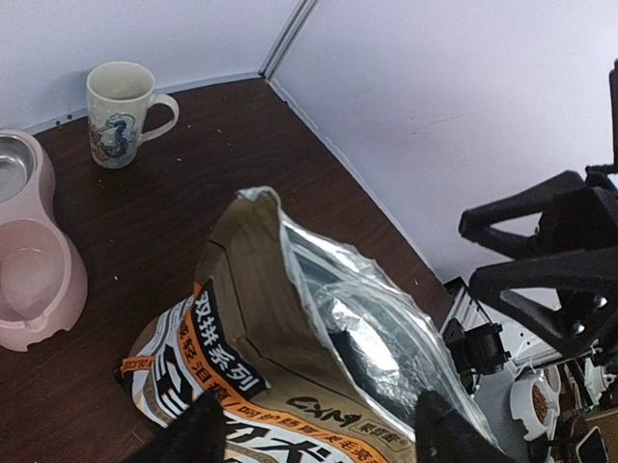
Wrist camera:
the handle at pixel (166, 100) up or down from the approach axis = up
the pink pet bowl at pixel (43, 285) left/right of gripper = left
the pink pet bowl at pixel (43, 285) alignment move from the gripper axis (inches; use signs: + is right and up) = [-13, -3]
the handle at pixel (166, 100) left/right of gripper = left
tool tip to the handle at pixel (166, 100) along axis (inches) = 14
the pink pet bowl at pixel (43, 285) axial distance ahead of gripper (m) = 0.18
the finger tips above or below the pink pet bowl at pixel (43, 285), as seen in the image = below
